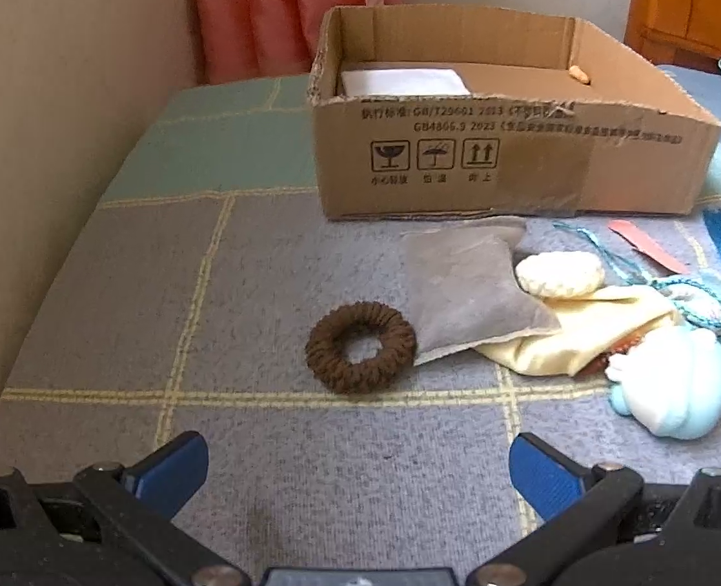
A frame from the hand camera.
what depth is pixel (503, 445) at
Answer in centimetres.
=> Roughly 17.9 cm
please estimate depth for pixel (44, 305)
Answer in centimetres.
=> Roughly 24.7 cm
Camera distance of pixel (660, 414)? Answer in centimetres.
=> Roughly 15.4 cm
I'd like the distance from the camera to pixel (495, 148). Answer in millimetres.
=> Roughly 243 mm
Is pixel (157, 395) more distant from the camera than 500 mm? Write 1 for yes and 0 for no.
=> 0
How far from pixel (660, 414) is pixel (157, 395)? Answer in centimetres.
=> Roughly 21.4 cm
